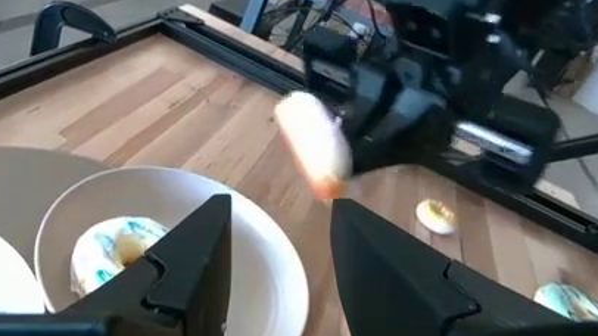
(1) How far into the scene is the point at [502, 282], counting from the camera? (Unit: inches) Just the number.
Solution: 22.4
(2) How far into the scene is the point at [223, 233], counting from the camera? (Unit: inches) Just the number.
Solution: 3.3
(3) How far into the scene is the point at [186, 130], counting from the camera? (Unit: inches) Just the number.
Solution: 21.5
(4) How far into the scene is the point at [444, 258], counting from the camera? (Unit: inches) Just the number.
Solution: 3.1
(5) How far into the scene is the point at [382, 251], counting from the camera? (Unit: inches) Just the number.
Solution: 3.2
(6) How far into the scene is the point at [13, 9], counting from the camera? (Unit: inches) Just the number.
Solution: 101.0
